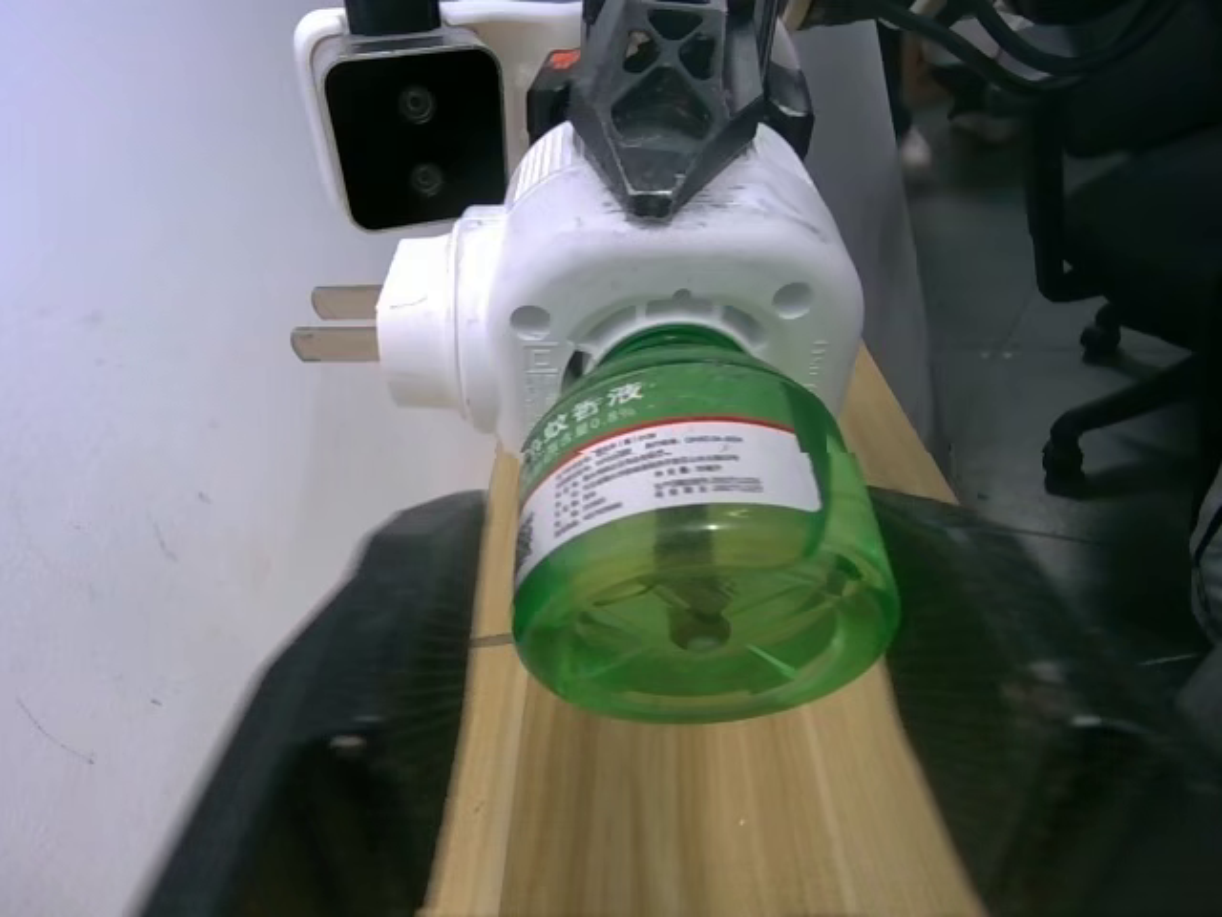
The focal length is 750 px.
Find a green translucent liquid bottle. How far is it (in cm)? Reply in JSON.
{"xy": [707, 581], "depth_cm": 7.4}
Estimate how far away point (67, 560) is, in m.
0.31
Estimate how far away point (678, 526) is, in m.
0.07
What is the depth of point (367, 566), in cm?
7.3
